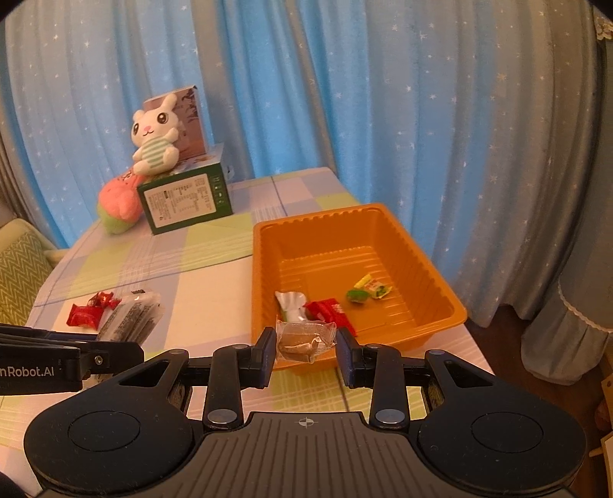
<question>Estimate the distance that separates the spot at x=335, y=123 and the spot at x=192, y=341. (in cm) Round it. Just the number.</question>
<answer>74</answer>
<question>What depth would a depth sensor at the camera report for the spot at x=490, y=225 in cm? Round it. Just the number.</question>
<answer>95</answer>
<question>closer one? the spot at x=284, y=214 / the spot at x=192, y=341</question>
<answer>spot at x=192, y=341</answer>
